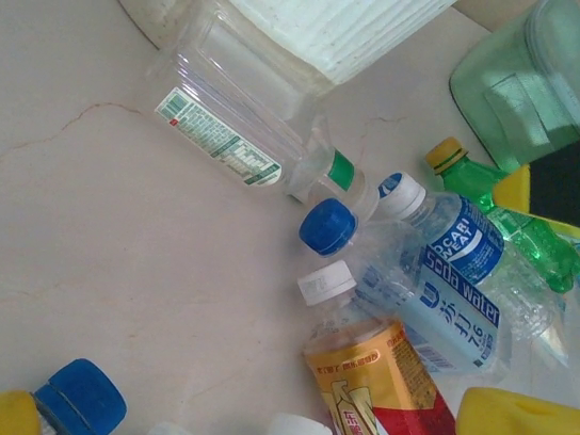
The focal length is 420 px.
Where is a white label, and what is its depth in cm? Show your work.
Position in the image: (182, 112)
Endpoints: (164, 99), (274, 182)
Size in pixels = √((274 − 164)² + (182 − 99)²) = 138 px
True size ≈ 7.6 cm
Distance = focal length × true size ÷ size in pixels = 420 × 7.6 ÷ 138 = 23.1 cm
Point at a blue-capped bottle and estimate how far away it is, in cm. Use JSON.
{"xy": [81, 405], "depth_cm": 14.7}
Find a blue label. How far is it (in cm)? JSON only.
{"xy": [471, 244], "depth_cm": 28.1}
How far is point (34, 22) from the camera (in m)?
0.226
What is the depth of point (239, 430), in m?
0.218
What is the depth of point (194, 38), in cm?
20.7
